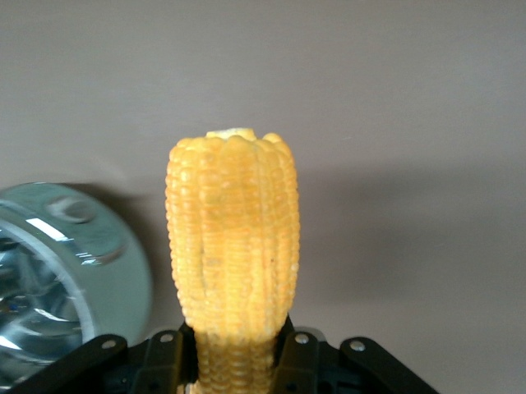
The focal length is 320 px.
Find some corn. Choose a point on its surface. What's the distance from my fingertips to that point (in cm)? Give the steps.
Where the fingertips would meet: pixel (244, 313), depth ≈ 16.4 cm
Corn: pixel (233, 213), depth ≈ 10.4 cm
Ahead = object depth - fingertip depth = 10.4 - 16.4 = -6.0 cm
Right of the fingertips ≈ 0.0 cm
Down from the fingertips ≈ -5.5 cm
Straight-line distance = √(ahead² + right² + down²) = √((-6.0)² + 0.0² + (-5.5)²) = 8.1 cm
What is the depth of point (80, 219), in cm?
31.6
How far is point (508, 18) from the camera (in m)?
0.334
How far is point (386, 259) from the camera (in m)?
0.391
